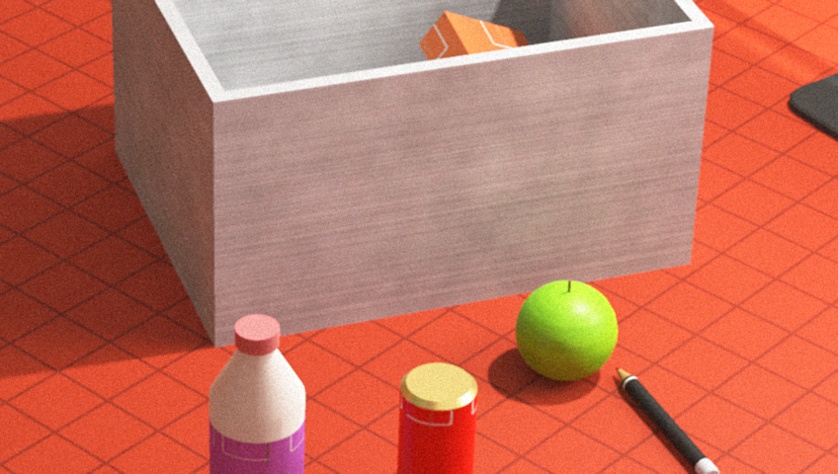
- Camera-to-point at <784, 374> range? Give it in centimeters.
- 228 cm
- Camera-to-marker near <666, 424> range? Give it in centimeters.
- 221 cm
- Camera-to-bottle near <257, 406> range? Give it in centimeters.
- 200 cm
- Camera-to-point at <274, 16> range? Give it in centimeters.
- 249 cm
